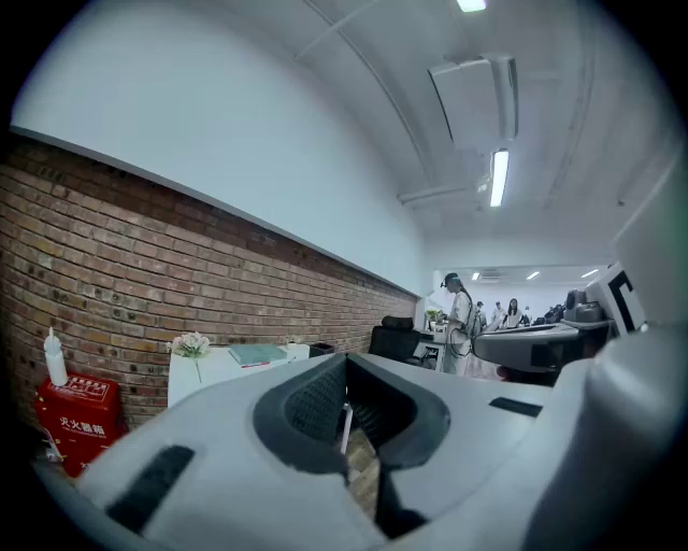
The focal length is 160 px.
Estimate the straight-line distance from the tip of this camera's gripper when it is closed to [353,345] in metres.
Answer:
1.605

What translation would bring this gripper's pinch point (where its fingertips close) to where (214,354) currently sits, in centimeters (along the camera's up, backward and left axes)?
(-30.8, -45.9, 59.0)

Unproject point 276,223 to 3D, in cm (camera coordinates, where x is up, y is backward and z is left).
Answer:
(27.4, -81.1, 36.0)

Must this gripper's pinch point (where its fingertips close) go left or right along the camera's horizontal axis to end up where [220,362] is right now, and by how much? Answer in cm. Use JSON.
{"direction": "left", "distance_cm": 51.7}

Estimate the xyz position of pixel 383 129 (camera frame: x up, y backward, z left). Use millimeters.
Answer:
(1859, -1638, -502)

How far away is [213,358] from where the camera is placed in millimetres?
527

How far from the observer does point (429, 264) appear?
11.878ft

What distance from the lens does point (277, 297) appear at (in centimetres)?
96.4

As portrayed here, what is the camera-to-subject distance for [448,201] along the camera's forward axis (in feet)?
9.025

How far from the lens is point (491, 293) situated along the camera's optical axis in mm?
3335

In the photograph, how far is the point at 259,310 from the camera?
2.838 ft

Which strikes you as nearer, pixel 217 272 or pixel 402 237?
pixel 217 272

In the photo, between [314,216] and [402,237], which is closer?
[314,216]

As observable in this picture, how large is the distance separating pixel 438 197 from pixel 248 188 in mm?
2505

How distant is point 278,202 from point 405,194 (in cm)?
221.4

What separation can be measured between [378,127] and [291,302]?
2.281 metres

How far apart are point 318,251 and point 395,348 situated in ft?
3.909

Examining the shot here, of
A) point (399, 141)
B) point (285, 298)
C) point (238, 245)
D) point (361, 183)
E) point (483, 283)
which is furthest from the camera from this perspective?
point (483, 283)

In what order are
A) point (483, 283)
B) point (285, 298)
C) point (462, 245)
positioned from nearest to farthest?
point (285, 298) → point (462, 245) → point (483, 283)

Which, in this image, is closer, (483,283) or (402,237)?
(402,237)

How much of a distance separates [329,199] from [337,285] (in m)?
0.709

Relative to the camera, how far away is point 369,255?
1566mm

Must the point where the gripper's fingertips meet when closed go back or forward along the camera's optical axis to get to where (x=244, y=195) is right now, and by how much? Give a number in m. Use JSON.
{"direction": "forward", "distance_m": 0.552}

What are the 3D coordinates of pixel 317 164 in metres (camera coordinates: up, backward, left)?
(0.796, -1.029, 0.190)

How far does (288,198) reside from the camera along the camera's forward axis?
33.87 inches

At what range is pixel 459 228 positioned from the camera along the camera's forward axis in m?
3.297

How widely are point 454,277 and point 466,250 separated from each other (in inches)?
68.73
